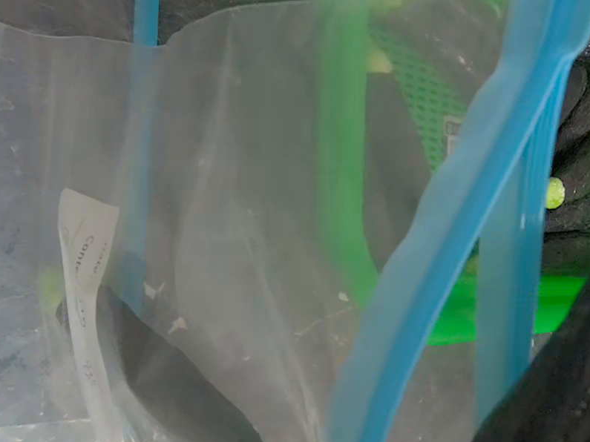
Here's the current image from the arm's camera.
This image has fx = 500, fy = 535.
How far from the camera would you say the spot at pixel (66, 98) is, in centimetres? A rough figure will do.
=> The estimated depth of the spot at pixel (66, 98) from the camera is 28 centimetres.
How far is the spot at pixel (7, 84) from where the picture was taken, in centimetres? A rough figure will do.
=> The depth of the spot at pixel (7, 84) is 27 centimetres.
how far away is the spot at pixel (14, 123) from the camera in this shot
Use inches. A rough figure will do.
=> The spot at pixel (14, 123) sits 11 inches from the camera.
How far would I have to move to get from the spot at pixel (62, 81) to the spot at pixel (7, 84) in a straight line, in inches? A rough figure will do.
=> Straight-line distance, the spot at pixel (62, 81) to the spot at pixel (7, 84): 1 inch.
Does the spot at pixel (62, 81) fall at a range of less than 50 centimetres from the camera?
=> Yes
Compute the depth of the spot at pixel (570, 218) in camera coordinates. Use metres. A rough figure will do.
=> Relative to the camera, the spot at pixel (570, 218) sits at a depth of 0.39 metres.
